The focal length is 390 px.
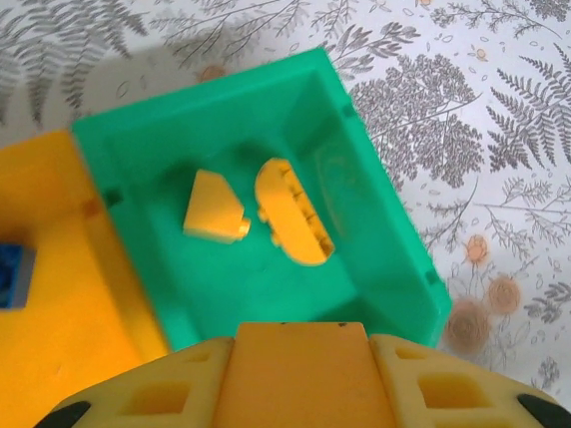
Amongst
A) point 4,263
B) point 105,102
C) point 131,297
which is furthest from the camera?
point 105,102

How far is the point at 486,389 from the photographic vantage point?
0.209 ft

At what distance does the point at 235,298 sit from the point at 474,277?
0.566 feet

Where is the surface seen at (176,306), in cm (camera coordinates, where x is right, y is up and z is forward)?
(-4.2, -3.6, 15.2)

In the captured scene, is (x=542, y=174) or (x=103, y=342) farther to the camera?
(x=542, y=174)

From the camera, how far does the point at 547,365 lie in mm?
278

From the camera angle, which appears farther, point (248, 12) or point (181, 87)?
point (248, 12)

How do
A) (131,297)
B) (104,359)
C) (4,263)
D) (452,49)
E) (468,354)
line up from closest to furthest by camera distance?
1. (131,297)
2. (4,263)
3. (104,359)
4. (468,354)
5. (452,49)

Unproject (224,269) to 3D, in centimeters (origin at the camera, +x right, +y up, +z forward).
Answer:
(-3.6, -3.3, 23.3)

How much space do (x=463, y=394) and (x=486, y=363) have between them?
24.2 cm

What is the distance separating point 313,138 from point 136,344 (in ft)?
0.44

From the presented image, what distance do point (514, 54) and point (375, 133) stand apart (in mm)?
157

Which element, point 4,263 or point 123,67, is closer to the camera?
point 4,263

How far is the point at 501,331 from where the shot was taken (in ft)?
0.90

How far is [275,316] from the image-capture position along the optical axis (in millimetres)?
236

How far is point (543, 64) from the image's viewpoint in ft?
1.07

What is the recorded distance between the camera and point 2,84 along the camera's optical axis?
22.5 centimetres

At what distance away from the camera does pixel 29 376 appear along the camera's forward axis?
201mm

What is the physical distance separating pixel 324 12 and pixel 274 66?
136mm

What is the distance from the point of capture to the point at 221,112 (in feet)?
0.60

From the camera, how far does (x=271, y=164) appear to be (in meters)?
0.22

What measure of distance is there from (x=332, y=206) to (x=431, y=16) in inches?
7.67

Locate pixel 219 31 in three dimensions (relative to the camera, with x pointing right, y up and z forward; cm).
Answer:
(-4.5, 12.3, 26.2)
